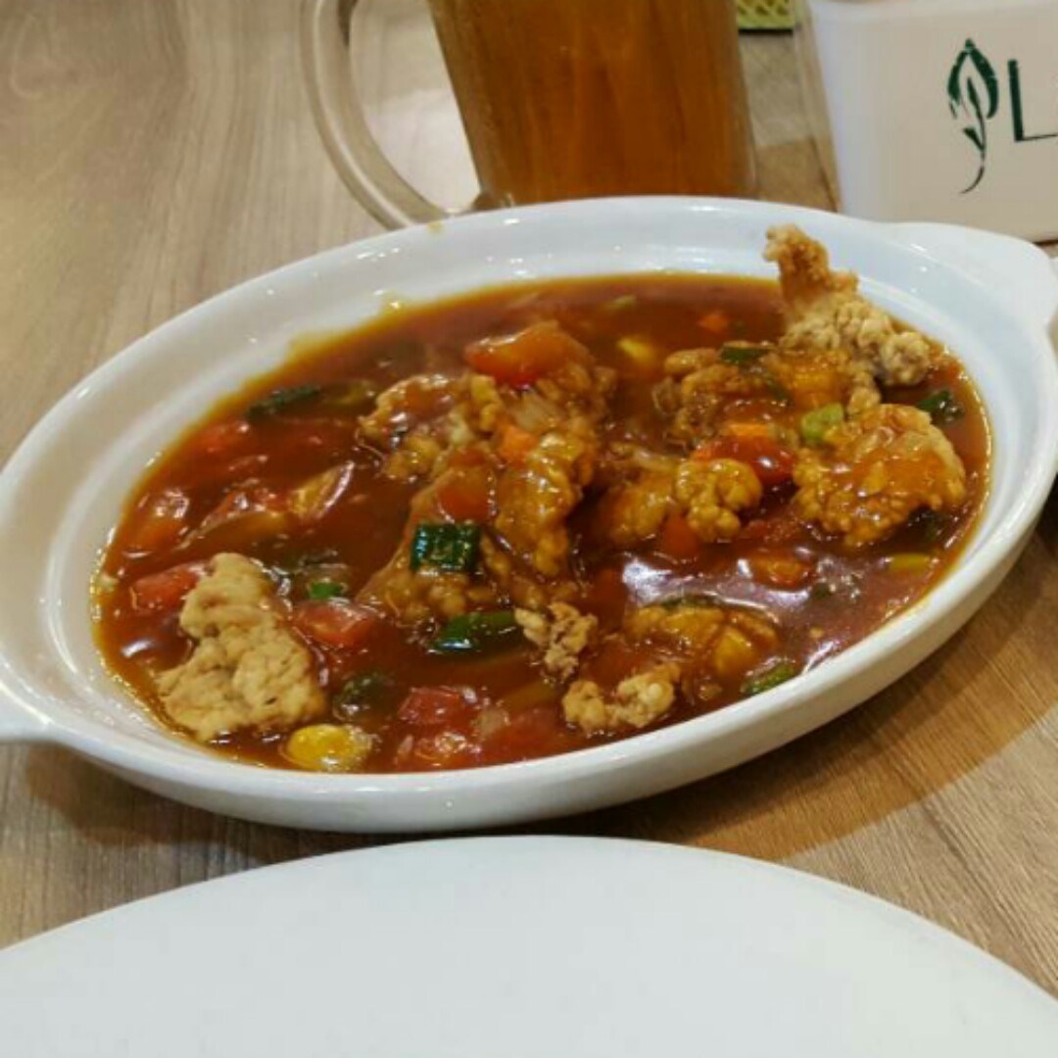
i need the depth for pixel <1017, 366>
Answer: Its depth is about 442 millimetres.
i need the depth for the sliced green onion located at <476, 632>
Answer: Its depth is about 423 millimetres.
i need the depth for the thick sauce located at <597, 567>
Answer: Its depth is about 434 millimetres.
i need the depth for the diced tomato located at <524, 354>
Answer: Its depth is about 487 millimetres.
i need the depth for the battered chicken chunk located at <758, 381>
Answer: Its depth is about 460 millimetres.
i need the depth for pixel <180, 671>
Answer: Its depth is about 420 millimetres.
